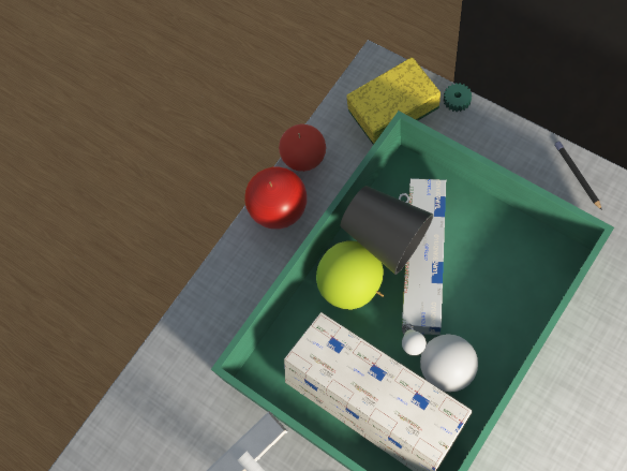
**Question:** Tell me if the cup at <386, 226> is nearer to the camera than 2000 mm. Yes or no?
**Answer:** yes

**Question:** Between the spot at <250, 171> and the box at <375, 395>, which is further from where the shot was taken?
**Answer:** the spot at <250, 171>

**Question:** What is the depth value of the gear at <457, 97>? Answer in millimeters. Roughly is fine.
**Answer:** 1080 mm

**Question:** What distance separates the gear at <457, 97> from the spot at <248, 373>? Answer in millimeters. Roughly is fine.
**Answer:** 472 mm

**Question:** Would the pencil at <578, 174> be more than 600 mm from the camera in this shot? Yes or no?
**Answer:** yes

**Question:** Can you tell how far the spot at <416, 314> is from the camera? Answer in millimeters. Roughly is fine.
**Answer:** 934 mm

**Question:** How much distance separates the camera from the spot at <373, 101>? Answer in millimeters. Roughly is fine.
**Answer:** 1047 mm

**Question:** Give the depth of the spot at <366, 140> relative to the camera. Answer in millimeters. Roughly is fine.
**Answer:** 1073 mm

